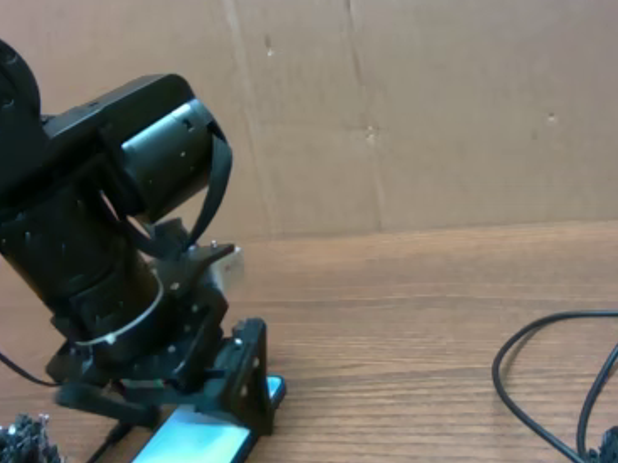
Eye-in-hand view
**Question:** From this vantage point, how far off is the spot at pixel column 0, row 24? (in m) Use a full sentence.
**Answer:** The estimated depth of the spot at pixel column 0, row 24 from the camera is 0.731 m.

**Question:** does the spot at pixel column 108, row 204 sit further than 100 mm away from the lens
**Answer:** Yes.

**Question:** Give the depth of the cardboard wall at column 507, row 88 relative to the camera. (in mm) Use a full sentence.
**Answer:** The cardboard wall at column 507, row 88 sits 533 mm from the camera.

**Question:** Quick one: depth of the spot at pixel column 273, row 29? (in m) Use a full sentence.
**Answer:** From the viewpoint of this photo, the spot at pixel column 273, row 29 is 0.602 m away.

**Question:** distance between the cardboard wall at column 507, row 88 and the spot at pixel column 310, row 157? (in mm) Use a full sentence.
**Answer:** The estimated distance from the spot at pixel column 310, row 157 to the cardboard wall at column 507, row 88 is 229 mm.

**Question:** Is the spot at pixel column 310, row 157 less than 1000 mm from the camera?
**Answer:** Yes.

